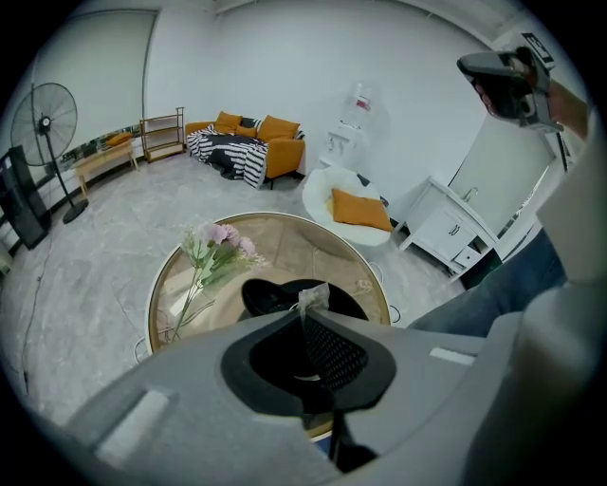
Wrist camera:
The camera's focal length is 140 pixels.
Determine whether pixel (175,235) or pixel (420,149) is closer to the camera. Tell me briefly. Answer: Looks like pixel (175,235).
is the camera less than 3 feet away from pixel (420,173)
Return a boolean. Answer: False
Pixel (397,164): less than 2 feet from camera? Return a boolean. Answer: False
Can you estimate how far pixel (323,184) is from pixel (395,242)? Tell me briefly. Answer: Around 3.6 feet, point to point.
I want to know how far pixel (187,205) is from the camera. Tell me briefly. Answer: Looks like 3.4 feet.
